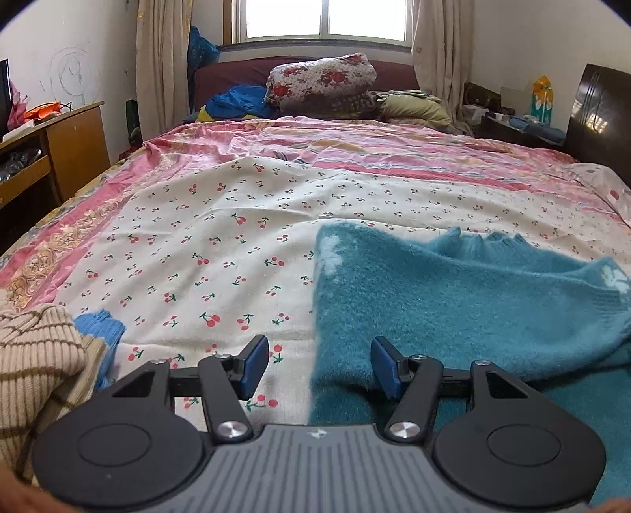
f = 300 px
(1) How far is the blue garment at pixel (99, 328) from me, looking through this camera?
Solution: 19.9 cm
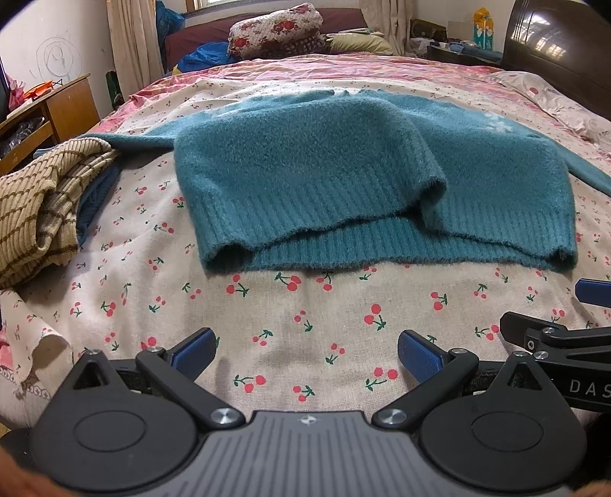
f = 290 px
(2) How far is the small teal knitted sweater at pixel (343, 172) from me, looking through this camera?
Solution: 23.9 cm
